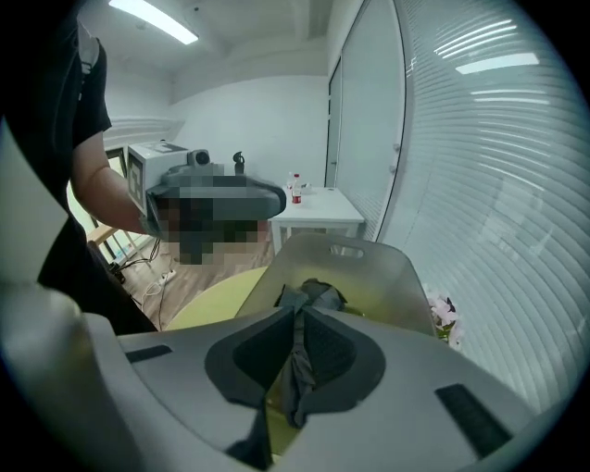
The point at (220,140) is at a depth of 2.06 m.
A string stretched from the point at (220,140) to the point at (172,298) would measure 2.54 m.
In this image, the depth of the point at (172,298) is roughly 1.09 m.
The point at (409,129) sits 0.37 m from the camera.
